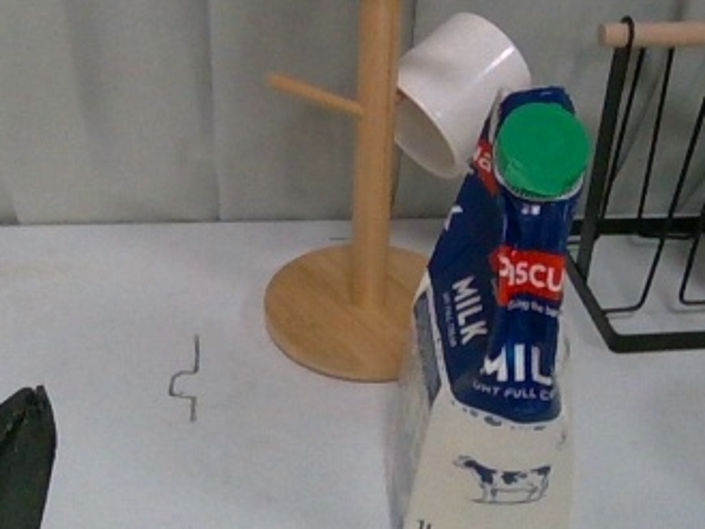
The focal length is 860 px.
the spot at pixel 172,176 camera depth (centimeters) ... 58.0
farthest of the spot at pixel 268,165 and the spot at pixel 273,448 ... spot at pixel 268,165
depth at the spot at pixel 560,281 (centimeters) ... 28.8
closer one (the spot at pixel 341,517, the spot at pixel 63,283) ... spot at pixel 341,517
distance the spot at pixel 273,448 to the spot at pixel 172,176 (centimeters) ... 22.2
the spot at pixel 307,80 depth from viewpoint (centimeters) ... 53.2
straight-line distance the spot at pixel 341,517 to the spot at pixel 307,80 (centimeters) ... 26.6
